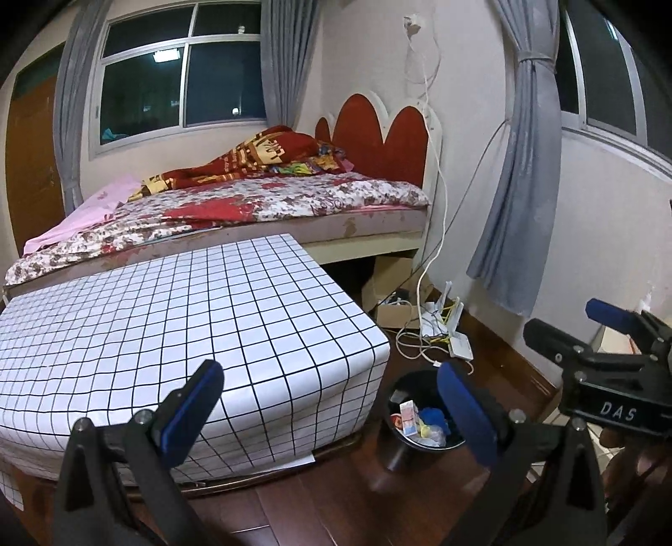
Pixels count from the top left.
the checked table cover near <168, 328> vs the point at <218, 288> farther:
point at <218, 288>
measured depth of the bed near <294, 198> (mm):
880
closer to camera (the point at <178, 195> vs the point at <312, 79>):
point at <178, 195>
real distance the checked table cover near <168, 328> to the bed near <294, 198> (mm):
646
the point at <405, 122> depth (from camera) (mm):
1071
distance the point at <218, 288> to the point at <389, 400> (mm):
439
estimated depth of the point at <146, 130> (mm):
1449
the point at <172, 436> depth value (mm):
64
